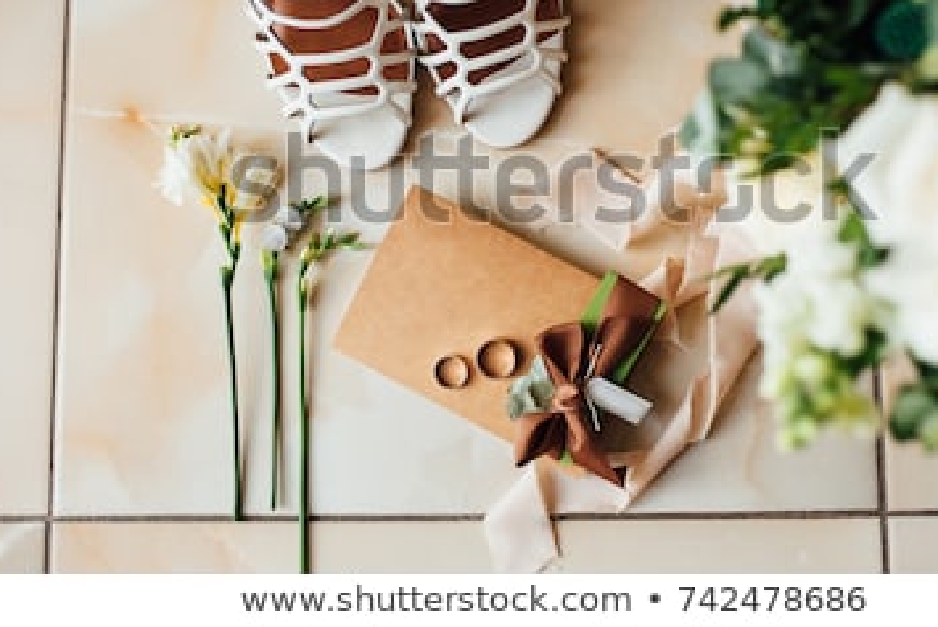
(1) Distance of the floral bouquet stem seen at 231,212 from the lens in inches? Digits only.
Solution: 40.9
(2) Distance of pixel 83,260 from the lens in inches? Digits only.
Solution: 42.1
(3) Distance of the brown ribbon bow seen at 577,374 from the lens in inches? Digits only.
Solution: 40.0
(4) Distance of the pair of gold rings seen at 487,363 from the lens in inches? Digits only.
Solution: 40.8
